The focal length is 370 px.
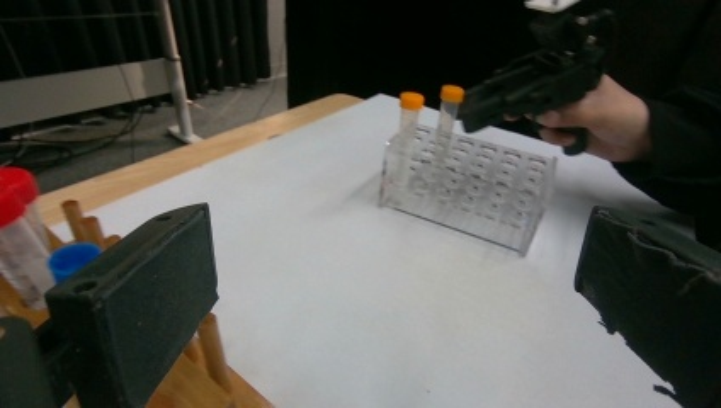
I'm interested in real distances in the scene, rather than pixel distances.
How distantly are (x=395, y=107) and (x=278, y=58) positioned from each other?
7.727 feet

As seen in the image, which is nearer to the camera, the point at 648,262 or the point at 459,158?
the point at 648,262

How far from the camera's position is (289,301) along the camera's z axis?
0.925 feet

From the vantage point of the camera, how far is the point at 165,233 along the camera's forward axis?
0.07 m

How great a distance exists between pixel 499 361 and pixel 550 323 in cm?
6.2

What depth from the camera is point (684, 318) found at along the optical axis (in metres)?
0.06

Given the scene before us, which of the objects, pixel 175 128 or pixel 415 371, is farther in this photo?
pixel 175 128

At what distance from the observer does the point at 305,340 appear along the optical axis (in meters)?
0.26

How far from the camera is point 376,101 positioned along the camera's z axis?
26.83 inches

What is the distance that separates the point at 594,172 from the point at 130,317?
1.901 feet

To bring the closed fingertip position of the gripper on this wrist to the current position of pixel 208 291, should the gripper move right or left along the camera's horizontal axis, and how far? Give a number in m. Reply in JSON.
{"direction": "left", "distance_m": 0.045}

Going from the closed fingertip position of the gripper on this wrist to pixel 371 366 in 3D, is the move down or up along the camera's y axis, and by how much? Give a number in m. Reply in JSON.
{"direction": "down", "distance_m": 0.099}

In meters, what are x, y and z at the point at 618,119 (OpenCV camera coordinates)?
(0.248, -0.082, 0.353)

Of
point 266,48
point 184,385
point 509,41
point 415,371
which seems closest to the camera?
point 184,385

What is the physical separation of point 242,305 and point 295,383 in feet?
0.25

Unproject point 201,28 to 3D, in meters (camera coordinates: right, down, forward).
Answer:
(-0.922, -1.026, 2.129)

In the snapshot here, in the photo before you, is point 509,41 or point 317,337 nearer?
point 317,337

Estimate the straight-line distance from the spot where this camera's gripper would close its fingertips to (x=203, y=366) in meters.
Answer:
0.17

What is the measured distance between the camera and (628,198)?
0.46 meters

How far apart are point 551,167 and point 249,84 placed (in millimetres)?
2538

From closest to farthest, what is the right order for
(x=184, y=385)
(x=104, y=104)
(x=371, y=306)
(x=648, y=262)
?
(x=648, y=262) < (x=184, y=385) < (x=371, y=306) < (x=104, y=104)

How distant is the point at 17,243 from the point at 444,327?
250 millimetres

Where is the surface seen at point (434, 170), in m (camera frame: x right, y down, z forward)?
(0.071, -0.033, 0.356)

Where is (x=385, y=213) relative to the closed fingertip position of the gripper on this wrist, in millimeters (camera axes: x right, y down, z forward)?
(16, 2, 276)

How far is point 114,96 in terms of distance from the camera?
1520 mm

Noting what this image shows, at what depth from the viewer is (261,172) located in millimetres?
437

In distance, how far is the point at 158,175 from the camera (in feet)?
1.48
